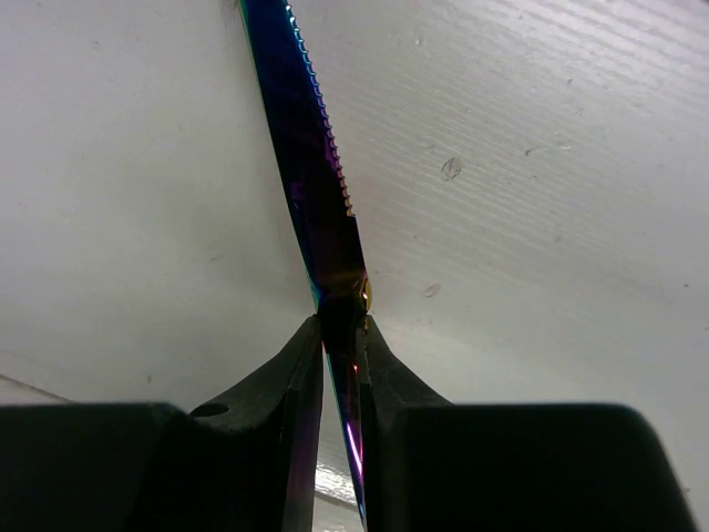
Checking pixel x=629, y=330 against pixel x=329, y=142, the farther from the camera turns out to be pixel x=629, y=330.
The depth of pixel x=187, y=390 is 194 mm.
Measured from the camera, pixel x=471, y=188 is 155 mm away.
